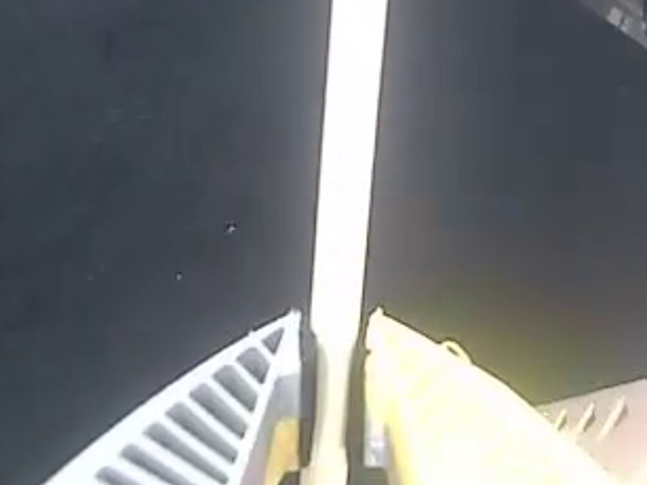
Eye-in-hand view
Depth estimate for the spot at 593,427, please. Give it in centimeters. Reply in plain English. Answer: The range from the camera to the spot at 593,427 is 29.2 cm.
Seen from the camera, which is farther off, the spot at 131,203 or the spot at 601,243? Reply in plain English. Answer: Comparing the spot at 131,203 with the spot at 601,243, the object at greater depth is the spot at 601,243.
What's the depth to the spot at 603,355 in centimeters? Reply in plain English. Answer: The spot at 603,355 lies at roughly 40.6 cm from the camera.
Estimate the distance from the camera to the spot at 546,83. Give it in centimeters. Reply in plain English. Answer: From the viewpoint of this photo, the spot at 546,83 is 43.2 cm away.
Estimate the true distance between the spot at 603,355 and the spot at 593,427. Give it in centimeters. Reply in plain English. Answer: The spot at 603,355 and the spot at 593,427 are 12.1 cm apart.
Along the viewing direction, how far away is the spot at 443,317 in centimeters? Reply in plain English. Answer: Seen from the camera, the spot at 443,317 lies at a depth of 39.0 cm.
